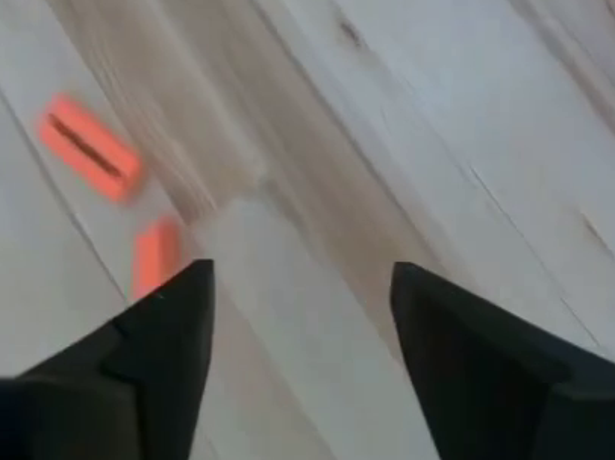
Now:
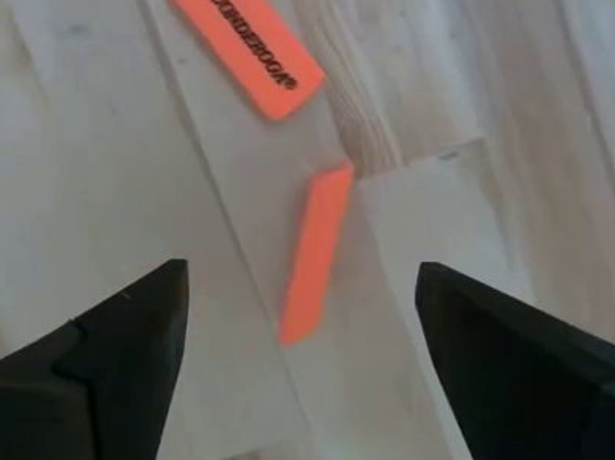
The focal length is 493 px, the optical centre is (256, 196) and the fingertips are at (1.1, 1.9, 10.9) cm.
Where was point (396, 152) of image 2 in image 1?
[211, 201]
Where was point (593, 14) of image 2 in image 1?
[321, 61]
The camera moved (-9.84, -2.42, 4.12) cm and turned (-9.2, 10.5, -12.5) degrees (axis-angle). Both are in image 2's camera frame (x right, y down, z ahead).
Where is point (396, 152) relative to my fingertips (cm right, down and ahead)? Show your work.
Match in image 1: (211, 201)
Lens distortion: small
With the camera's turn undone = (211, 201) rotated by (9.2, -10.5, 12.5) degrees = (125, 100)
Parallax in x = 125 - 396 = -271 px
Pixels from centre = 125 - 256 = -131 px
Depth = (focal length * move right - pixels from centre * move ahead) / parallax = (493 * (-9.84) - (-131) * 4.12) / (-271) = (-4851.12 - (-539.72)) / (-271) = -4311.4 / (-271) = 15.9 cm
Right of the camera = (x - centre x) * depth / focal length = (396 - 256) * 15.9 / 493 = 4.5 cm
Down from the camera = (y - centre y) * depth / focal length = (152 - 196) * 15.9 / 493 = -1.4 cm
From the fingertips = (right, down, depth) - fingertips = (4.5, -1.4, 15.9) - (1.1, 1.9, 10.9) = (3.4, -3.3, 5.0) cm
Between the fingers? no
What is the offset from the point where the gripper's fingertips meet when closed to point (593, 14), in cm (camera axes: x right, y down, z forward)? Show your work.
Match in image 1: (321, 61)
Lens distortion: small
With the camera's turn undone = (321, 61) rotated by (9.2, -10.5, 12.5) degrees = (270, -17)
Parallax in x = 270 - 593 = -323 px
Pixels from centre = 270 - 256 = 14 px
Depth = (focal length * move right - pixels from centre * move ahead) / parallax = (493 * (-9.84) - 14 * 4.12) / (-323) = (-4851.12 - 57.68) / (-323) = -4908.8 / (-323) = 15.2 cm
Right of the camera = (x - centre x) * depth / focal length = (593 - 256) * 15.2 / 493 = 10.4 cm
Down from the camera = (y - centre y) * depth / focal length = (14 - 196) * 15.2 / 493 = -5.6 cm
From the fingertips = (right, down, depth) - fingertips = (10.4, -5.6, 15.2) - (1.1, 1.9, 10.9) = (9.3, -7.5, 4.3) cm
Between the fingers? no
